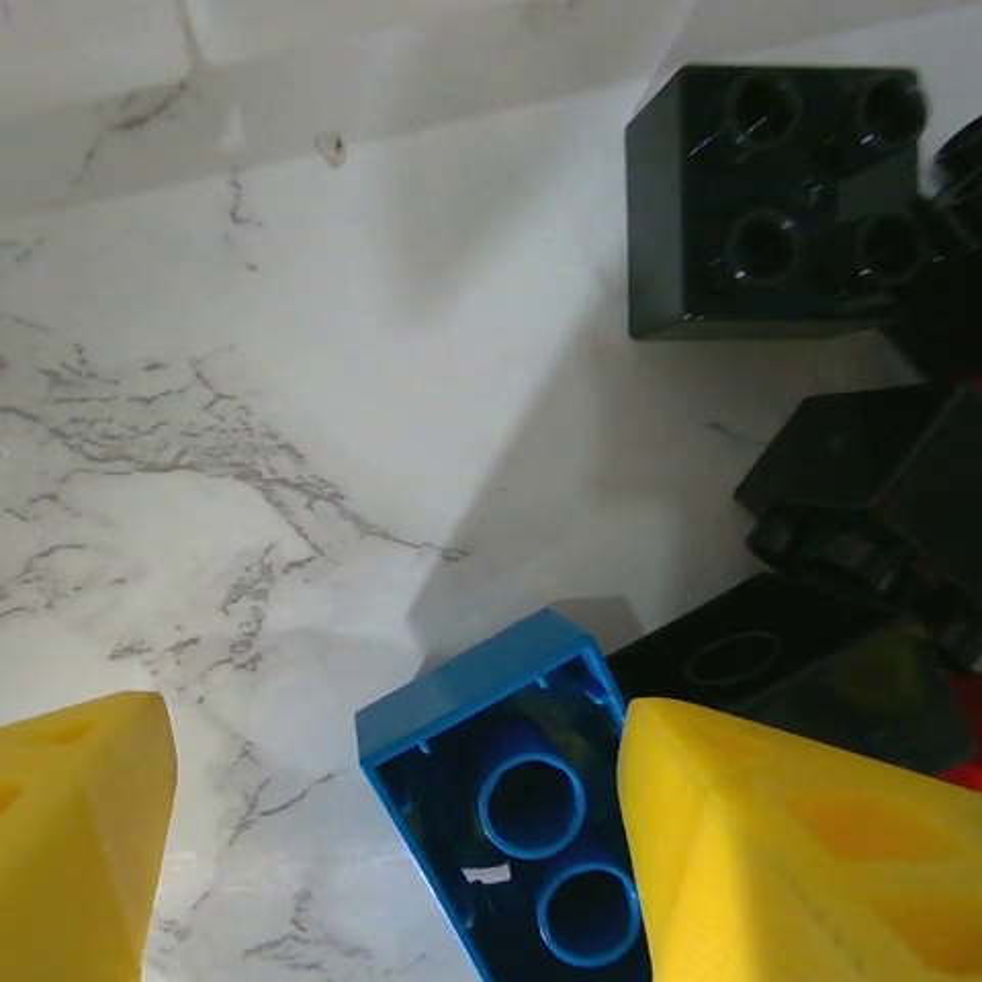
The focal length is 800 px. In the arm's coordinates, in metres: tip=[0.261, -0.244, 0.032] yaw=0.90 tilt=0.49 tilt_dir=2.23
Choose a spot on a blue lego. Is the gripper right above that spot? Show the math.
Blue lego: at (489, 751)
Spot straight below the gripper: (393, 722)
Gap right in the picture ~ 0.012 m
Gap up in the picture ~ -0.003 m
Picture right, in the arm's axes = (cos(yaw), sin(yaw)) = (cos(0.90), sin(0.90)) = (0.622, 0.783)
Picture up, in the arm's axes = (-sin(yaw), cos(yaw)) = (-0.783, 0.622)
Move = gap right * picture right + gap up * picture up = 0.012 * (0.622, 0.783) + (-0.003) * (-0.783, 0.622) = (0.010, 0.008) m
Goal = tip + move = (0.261, -0.244) + (0.010, 0.008) = (0.271, -0.236) m
Distance to move = sqrt(0.010**2 + 0.008**2) = 0.013 m
Lined up (within 0.02 m)? 0.013 < 0.02, so yes
